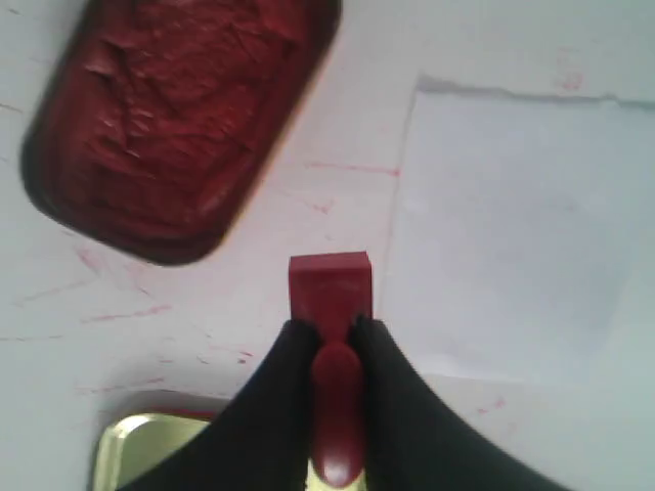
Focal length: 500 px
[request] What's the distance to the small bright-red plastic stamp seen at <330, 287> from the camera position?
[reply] Roughly 12.0 centimetres
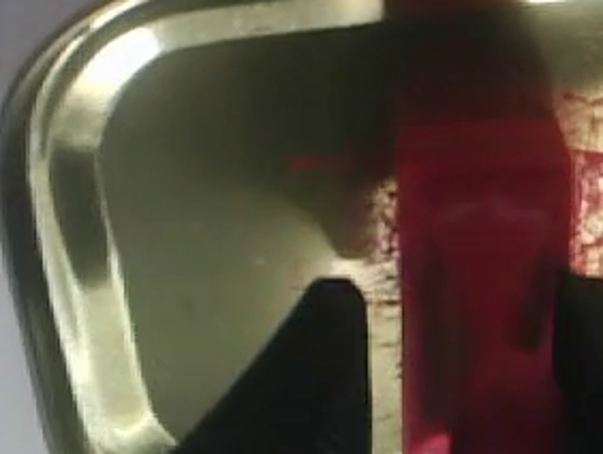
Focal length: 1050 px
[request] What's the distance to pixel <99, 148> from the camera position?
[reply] Roughly 14.4 centimetres
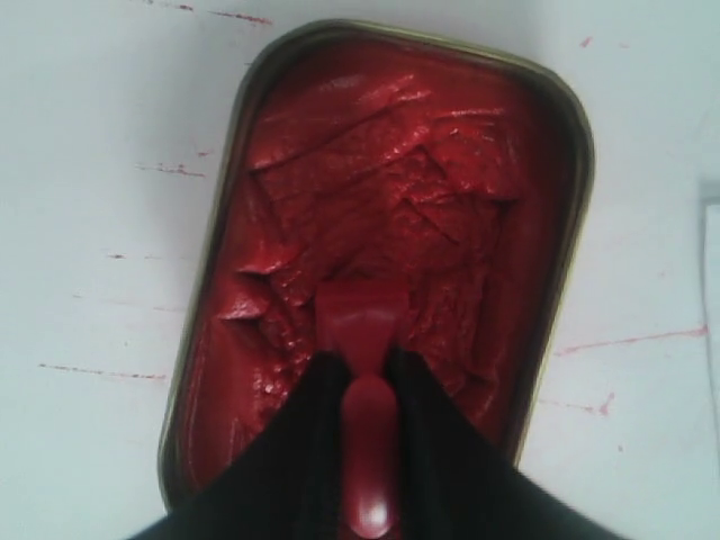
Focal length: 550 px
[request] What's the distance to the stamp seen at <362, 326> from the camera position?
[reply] Roughly 11.6 centimetres
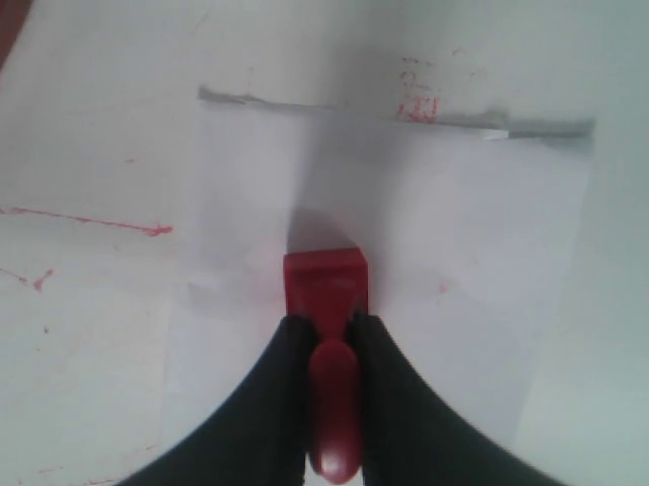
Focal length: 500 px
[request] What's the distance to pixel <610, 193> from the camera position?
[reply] Roughly 13.9 centimetres
